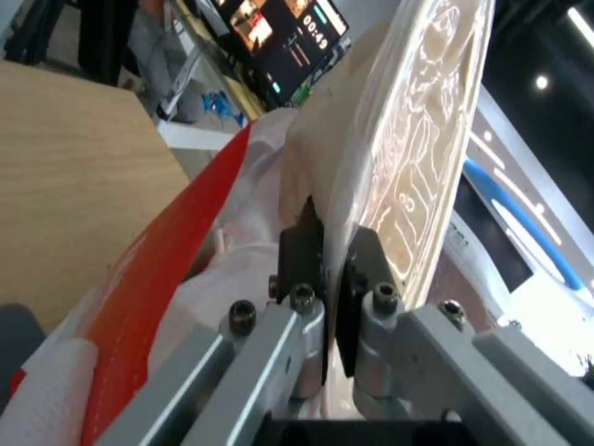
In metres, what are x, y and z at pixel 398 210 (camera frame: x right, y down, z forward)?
(0.059, -0.007, 0.174)

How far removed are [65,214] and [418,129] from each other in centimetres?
38.0

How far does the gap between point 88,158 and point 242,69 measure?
1.066 metres

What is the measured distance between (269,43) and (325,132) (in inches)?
47.22

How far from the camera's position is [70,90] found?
46.6 cm

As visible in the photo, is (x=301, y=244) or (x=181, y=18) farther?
(x=181, y=18)

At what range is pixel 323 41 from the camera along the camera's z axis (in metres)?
1.170

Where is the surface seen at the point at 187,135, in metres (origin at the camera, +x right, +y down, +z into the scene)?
(-0.603, -0.381, 1.663)

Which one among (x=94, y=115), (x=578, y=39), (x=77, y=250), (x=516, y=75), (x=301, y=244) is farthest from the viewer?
(x=516, y=75)

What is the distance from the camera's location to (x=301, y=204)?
15.5 centimetres

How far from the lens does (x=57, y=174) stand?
361mm

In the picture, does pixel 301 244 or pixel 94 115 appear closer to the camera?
pixel 301 244

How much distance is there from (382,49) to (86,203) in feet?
1.294

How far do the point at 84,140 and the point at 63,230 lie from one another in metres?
0.143

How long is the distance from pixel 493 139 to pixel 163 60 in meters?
5.479

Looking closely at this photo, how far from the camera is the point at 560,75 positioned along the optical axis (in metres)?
4.187

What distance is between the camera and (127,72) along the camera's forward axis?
58.49 inches

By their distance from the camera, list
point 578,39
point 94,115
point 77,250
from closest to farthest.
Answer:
point 77,250
point 94,115
point 578,39

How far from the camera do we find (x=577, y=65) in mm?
3955

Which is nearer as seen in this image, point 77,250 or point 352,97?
point 352,97

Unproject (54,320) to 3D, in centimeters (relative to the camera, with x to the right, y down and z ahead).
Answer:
(-22.9, 6.6, 28.1)

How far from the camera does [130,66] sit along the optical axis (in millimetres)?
1403

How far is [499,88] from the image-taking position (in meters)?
5.021
